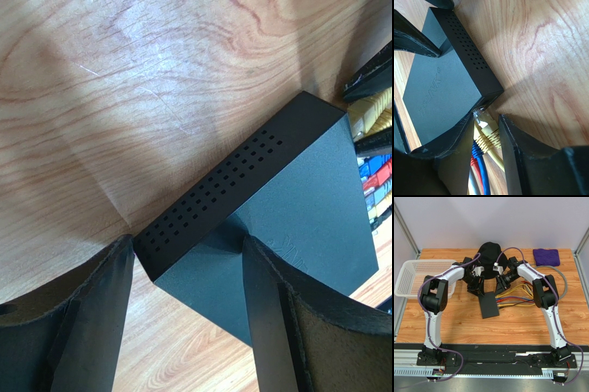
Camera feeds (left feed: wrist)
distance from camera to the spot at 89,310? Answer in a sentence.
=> In this image, the depth of the spot at 89,310 is roughly 3.3 inches.
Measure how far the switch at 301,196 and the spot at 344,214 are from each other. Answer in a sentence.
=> The switch at 301,196 and the spot at 344,214 are 1.5 inches apart.
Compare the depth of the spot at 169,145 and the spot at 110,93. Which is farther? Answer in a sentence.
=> When the spot at 169,145 and the spot at 110,93 are compared by camera distance, the farther is the spot at 169,145.
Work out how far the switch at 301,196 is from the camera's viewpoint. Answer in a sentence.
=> Looking through the camera, the switch at 301,196 is about 6.0 inches away.
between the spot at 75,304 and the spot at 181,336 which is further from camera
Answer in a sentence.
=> Out of the spot at 75,304 and the spot at 181,336, the one further from the camera is the spot at 181,336.
